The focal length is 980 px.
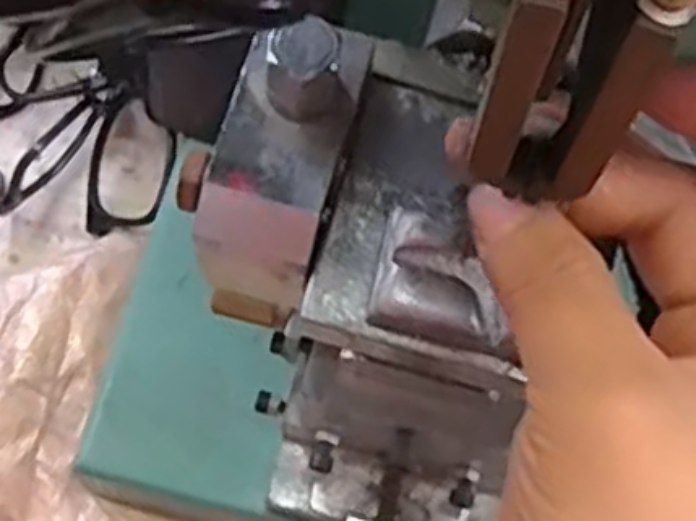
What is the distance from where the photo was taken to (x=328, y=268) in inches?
9.94

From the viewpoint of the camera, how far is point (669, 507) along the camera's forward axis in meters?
0.169

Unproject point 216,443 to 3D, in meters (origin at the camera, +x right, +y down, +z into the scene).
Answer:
(-0.050, 0.070, 0.369)

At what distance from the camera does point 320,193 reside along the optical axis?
24.9cm

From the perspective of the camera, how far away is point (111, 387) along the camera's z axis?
37.5cm

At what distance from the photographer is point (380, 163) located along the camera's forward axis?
263mm

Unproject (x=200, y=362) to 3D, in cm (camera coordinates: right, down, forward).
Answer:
(-5.7, 4.0, 37.8)

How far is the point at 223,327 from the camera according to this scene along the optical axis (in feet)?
1.252

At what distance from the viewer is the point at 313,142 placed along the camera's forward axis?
0.254 meters

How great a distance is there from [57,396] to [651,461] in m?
0.293

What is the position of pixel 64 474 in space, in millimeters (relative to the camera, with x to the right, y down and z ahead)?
(-119, 89, 398)

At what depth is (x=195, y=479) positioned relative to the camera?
0.366m

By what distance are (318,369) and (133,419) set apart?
0.104 m

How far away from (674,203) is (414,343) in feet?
0.227

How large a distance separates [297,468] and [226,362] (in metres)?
0.055

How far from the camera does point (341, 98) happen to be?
258 millimetres
